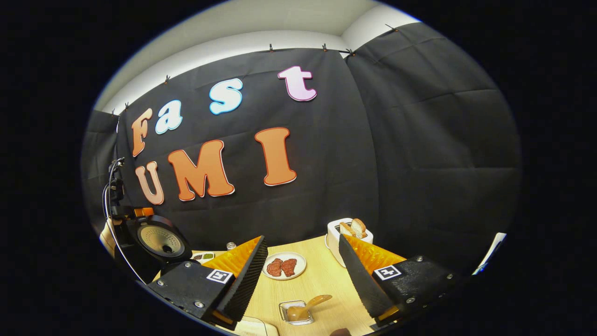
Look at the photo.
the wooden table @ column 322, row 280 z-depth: 402 millimeters
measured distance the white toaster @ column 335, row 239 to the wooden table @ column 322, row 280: 197 millimeters
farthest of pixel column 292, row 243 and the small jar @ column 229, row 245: pixel column 292, row 243
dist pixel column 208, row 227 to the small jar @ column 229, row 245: 314 millimeters
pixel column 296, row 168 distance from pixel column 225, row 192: 386 millimeters
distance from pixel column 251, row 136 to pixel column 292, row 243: 664 millimeters
